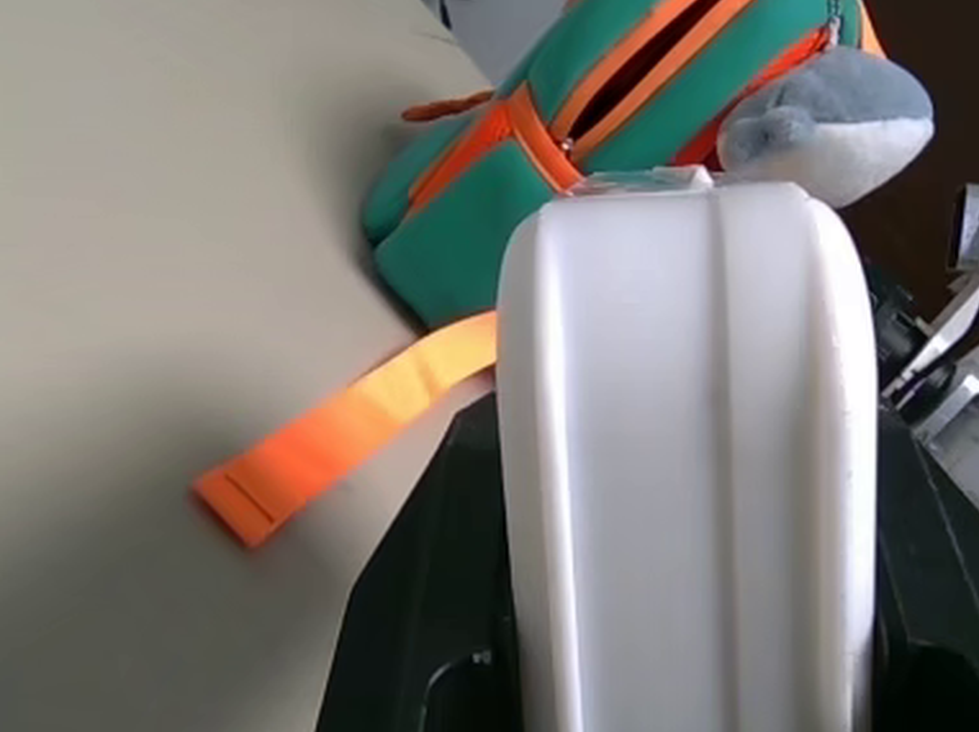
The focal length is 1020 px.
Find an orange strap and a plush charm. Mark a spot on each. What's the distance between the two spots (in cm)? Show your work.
Orange strap: at (260, 489), depth ≈ 31.5 cm
Plush charm: at (836, 124), depth ≈ 41.7 cm
Difference in the image plane ≈ 24.5 cm
Depth difference = 41.7 - 31.5 = 10.2 cm
Distance = √(difference in the image plane² + depth difference²) = √(24.5² + 10.2²) = 26.5 cm
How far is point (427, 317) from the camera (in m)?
0.466
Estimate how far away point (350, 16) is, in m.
0.713
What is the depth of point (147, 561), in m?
0.266
